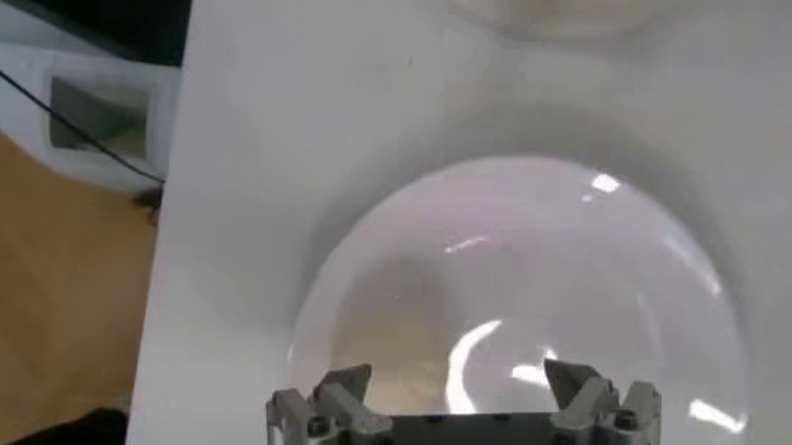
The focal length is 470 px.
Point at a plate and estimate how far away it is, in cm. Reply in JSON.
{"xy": [673, 243], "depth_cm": 32.9}
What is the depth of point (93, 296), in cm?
107.0
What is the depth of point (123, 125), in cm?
93.5
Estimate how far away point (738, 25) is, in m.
0.36
